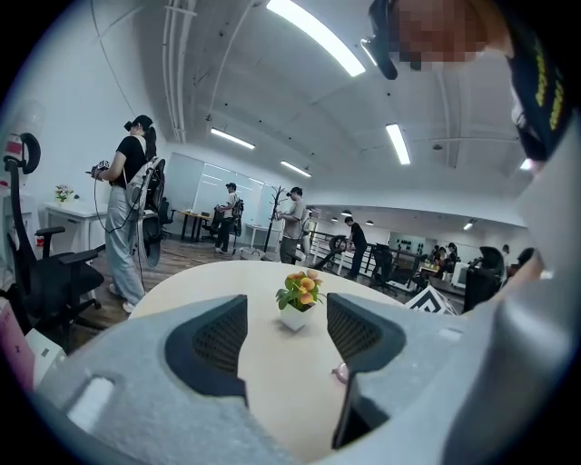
### Check the photo: how much farther is the spot at pixel (262, 209) than the spot at pixel (213, 110)? [metres] Digits only.
2.22

### Could you tell me how far apart the spot at pixel (322, 348) and the spot at pixel (188, 273) really are? [metres] Digits only.
0.49

### The spot at pixel (188, 273) further away than the spot at pixel (322, 348)?
Yep.

### Find out if the spot at pixel (235, 106) is farther than 1 m from the camera
Yep.

### I'm wondering how far the spot at pixel (235, 106) is from the spot at pixel (180, 264). [metres] Digits only.
3.84

### What's the distance from my viewpoint to the spot at pixel (180, 264)? [metres] Digits only.
1.81

